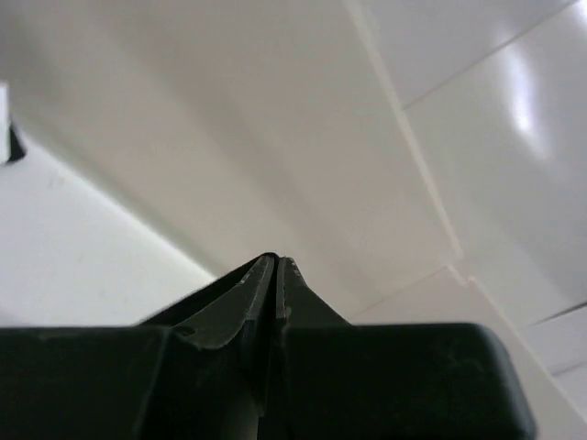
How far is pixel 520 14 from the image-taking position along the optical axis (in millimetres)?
589

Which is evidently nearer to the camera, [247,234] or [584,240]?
[247,234]

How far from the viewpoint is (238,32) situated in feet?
1.78

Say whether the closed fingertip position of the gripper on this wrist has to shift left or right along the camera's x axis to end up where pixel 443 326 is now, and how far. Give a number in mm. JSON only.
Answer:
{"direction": "right", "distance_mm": 20}

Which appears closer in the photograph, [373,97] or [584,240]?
[373,97]

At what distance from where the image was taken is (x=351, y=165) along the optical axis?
0.74m

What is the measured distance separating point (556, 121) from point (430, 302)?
0.53 metres

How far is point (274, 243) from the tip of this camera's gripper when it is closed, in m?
0.70

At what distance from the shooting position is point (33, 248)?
44.7 centimetres

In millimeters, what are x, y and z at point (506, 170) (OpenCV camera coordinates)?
(507, -125, 816)

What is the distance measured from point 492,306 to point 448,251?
17.4 centimetres

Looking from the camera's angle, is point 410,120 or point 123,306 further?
point 410,120

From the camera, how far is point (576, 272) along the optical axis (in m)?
1.15

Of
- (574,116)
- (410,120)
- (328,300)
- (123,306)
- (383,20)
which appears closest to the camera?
(123,306)

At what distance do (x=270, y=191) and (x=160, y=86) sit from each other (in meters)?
0.29

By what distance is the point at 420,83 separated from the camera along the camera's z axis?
64.7 centimetres

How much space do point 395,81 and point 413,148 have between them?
0.15 m

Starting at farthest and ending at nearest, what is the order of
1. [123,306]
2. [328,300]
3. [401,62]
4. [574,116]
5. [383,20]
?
[328,300] → [574,116] → [401,62] → [383,20] → [123,306]

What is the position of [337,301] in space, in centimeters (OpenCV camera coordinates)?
(14.7, 22.2, 104.5)

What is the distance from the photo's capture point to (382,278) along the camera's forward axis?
1.01 metres

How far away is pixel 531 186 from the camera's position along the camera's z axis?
86.0 centimetres

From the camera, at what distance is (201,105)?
60.7 cm

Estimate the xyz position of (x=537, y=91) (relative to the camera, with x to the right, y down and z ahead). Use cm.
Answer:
(48.9, -26.2, 69.1)

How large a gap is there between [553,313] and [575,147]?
787mm

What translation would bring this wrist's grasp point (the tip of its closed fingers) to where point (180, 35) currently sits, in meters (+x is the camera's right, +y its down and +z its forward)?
(-0.156, -0.303, 0.384)

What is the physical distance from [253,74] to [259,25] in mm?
74

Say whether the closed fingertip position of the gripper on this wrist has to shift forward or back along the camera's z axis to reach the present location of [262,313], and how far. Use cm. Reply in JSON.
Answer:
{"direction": "back", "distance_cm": 6.0}
